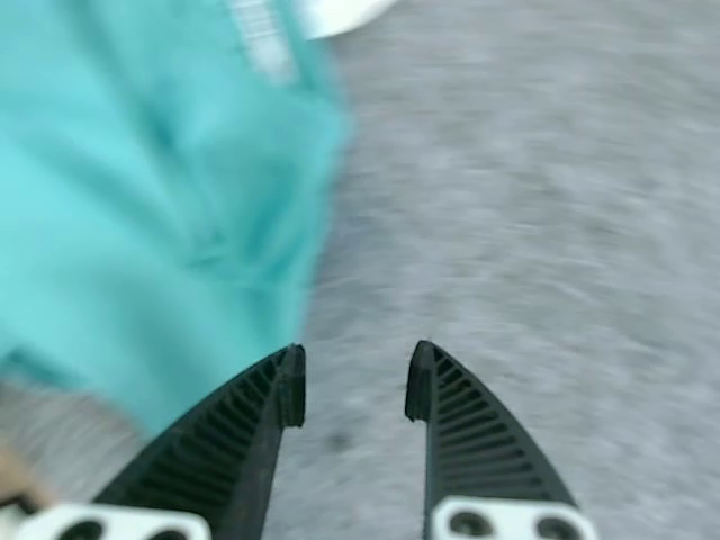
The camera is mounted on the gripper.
> Tell me the distance from the camera to the point at x=384, y=215.
about 200 millimetres
> Work out how far the point at x=718, y=254 is from the camera's viewpoint.
about 187 millimetres
> Does the camera see the point at x=347, y=82 at a greater distance than the point at x=509, y=516?
yep
> Does the point at x=98, y=395 sit beyond the 100 millimetres mark from the camera?
yep
